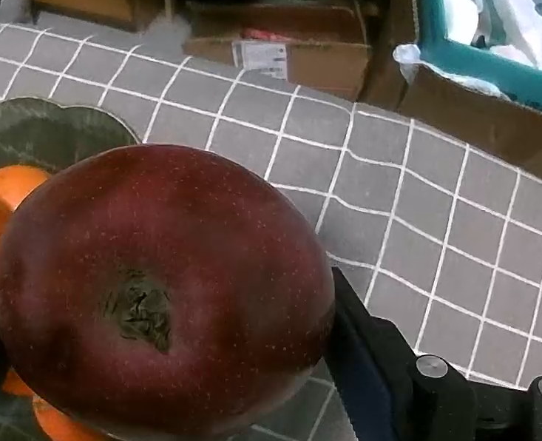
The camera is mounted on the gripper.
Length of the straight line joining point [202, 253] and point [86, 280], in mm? 21 millimetres
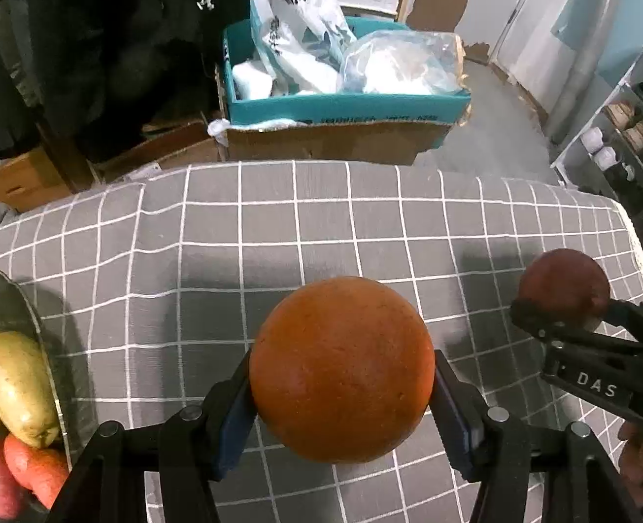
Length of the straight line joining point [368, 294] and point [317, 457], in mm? 53 millimetres
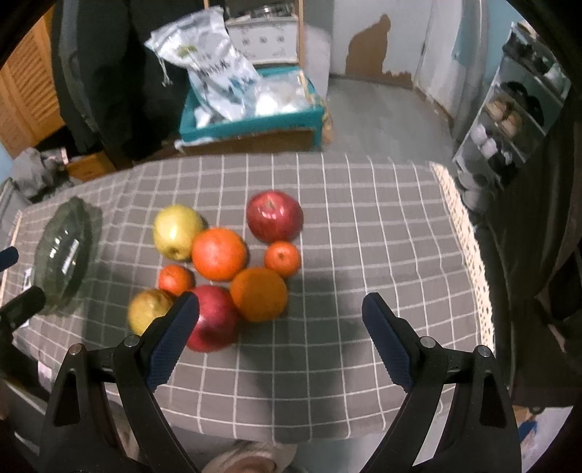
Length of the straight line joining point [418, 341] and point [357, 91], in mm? 1545 millimetres
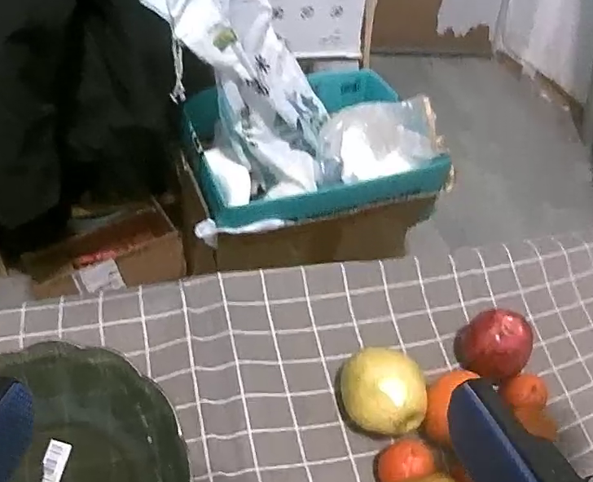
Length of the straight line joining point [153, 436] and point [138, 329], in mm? 121 millimetres
